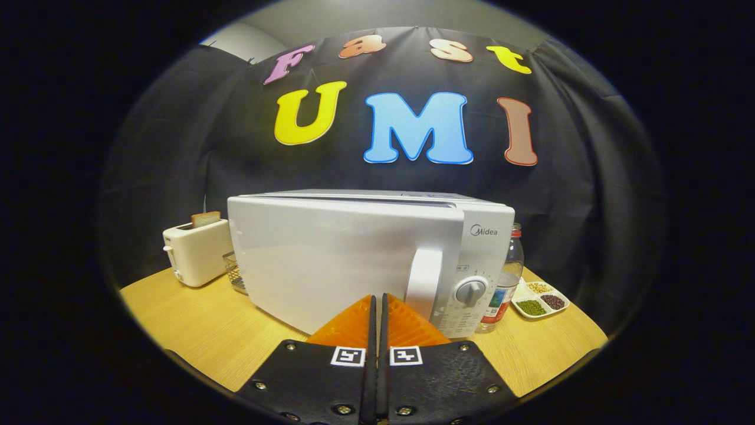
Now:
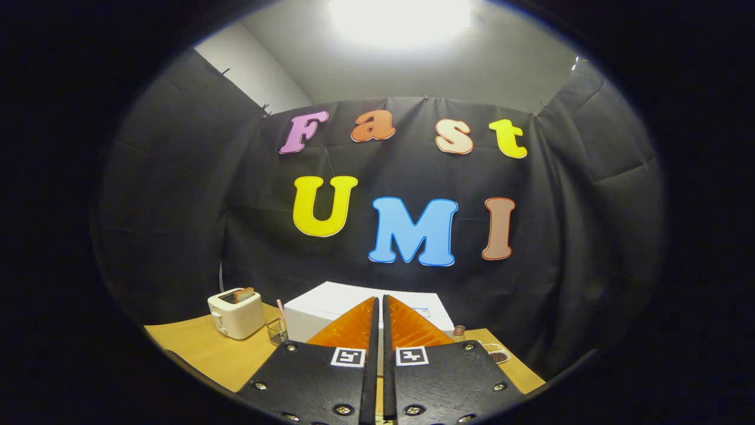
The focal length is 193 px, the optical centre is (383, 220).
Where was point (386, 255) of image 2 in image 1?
[385, 153]
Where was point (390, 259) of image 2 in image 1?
[391, 158]
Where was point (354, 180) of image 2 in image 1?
[342, 83]
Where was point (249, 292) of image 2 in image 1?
[213, 217]
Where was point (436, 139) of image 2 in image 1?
[431, 50]
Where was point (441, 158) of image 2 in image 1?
[439, 63]
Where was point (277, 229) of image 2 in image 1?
[259, 151]
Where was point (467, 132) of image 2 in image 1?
[464, 48]
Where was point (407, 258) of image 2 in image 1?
[412, 155]
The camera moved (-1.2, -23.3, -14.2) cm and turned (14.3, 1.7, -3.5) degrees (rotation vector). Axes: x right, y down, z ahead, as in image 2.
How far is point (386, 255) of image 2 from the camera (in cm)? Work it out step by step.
Match in image 1: (385, 153)
Lens distortion: too large to triangulate
Depth by eye ~ 72.3 cm
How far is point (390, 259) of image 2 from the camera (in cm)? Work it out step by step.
Match in image 1: (391, 158)
Lens distortion: too large to triangulate
Depth by eye ~ 71.8 cm
